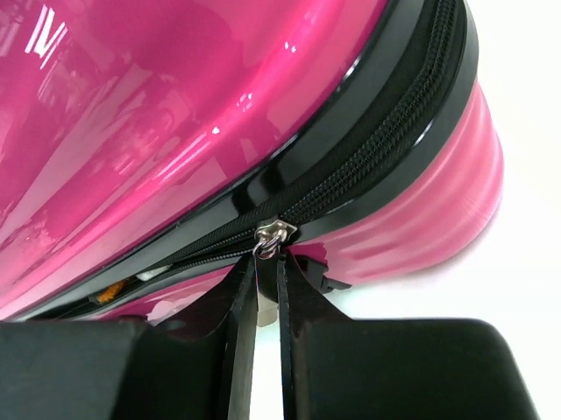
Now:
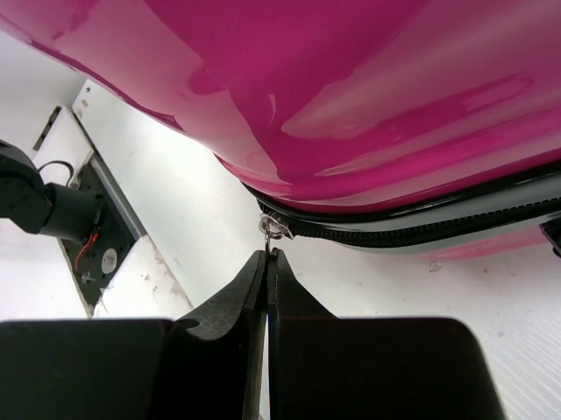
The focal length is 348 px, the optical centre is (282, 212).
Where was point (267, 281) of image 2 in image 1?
on the gripper
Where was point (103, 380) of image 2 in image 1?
on the gripper
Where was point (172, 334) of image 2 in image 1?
on the gripper
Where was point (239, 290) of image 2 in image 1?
on the gripper
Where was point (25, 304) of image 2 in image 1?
out of view
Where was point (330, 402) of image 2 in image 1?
on the gripper
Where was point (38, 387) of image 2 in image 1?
on the gripper
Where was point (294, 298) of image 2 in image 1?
on the gripper
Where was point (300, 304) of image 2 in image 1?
on the gripper
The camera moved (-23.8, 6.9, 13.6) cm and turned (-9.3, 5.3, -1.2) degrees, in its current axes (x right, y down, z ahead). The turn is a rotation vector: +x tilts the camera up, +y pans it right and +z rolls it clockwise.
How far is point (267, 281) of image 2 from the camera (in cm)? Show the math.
Same point in image 1: it moves with the camera, so can't triangulate
Estimated depth ≈ 10.8 cm
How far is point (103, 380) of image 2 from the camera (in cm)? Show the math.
Same point in image 1: it moves with the camera, so can't triangulate
Estimated depth ≈ 3.0 cm
